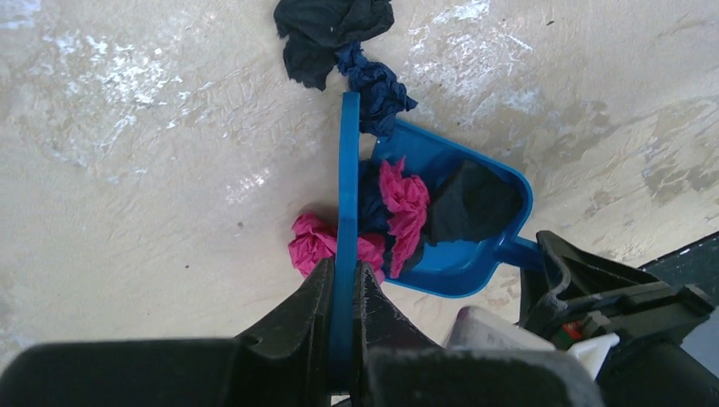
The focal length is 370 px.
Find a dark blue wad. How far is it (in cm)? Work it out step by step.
Pixel: (379, 85)
Endpoints: (335, 53), (393, 121)
Apparent span = sqrt((393 - 335)^2 + (121 - 53)^2) = 89 px
Physical span ≈ 5.1 cm
Distance from the camera = focal length * physical span / apparent span = 370 * 5.1 / 89 = 21.2 cm
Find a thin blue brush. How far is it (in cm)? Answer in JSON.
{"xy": [348, 170], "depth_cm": 14.9}
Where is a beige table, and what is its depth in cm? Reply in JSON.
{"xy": [127, 186], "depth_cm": 22.9}
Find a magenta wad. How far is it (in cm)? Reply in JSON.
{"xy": [307, 242], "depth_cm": 25.1}
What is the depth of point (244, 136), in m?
0.225
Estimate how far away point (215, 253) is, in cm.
27.0
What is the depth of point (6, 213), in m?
0.225
